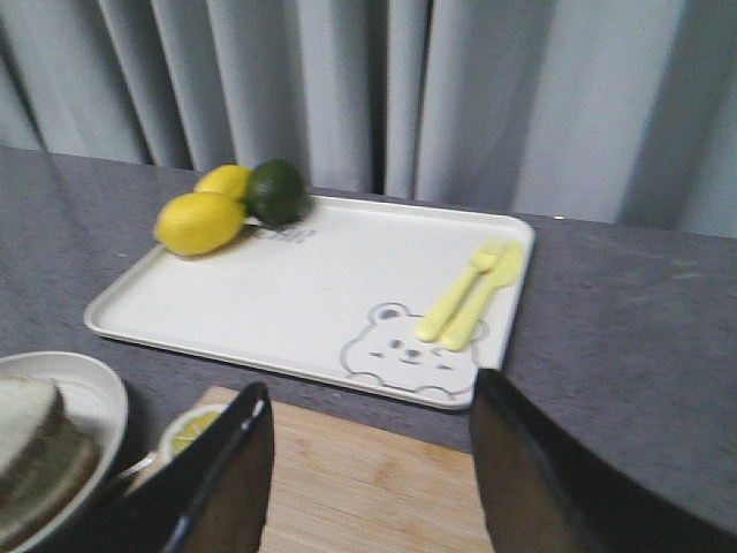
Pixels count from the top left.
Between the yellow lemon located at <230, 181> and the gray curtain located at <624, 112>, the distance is 413 millimetres.
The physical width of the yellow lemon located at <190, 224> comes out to 85 millimetres.
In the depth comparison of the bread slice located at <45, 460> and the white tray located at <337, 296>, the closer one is the bread slice.
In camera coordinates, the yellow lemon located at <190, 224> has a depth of 572 millimetres.
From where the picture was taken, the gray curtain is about 555 millimetres away.
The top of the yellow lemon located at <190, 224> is 60 millimetres above the tabletop.
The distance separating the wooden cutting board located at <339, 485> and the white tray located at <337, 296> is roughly 206 millimetres.
